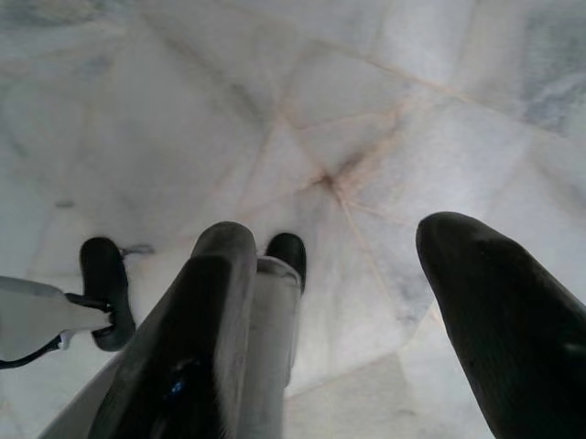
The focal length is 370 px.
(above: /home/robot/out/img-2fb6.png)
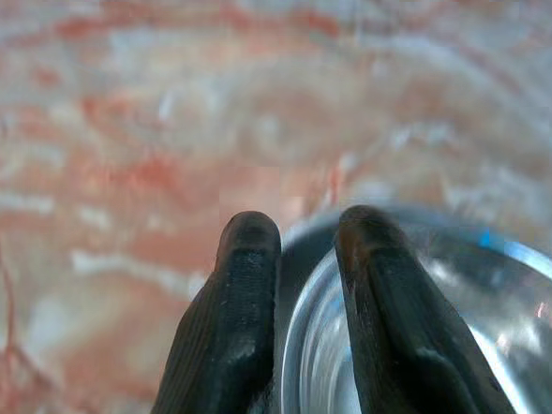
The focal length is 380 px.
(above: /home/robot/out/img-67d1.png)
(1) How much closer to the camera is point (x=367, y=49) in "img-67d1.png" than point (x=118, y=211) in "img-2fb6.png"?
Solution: 27.1cm
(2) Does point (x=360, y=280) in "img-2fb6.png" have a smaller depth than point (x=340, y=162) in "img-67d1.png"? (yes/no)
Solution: No
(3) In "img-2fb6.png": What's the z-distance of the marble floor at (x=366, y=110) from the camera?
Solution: Approximately 63.4cm
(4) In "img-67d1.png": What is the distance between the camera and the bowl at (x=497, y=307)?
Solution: Approximately 16.4cm
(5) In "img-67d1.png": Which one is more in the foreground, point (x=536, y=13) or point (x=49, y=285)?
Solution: Point (x=49, y=285)
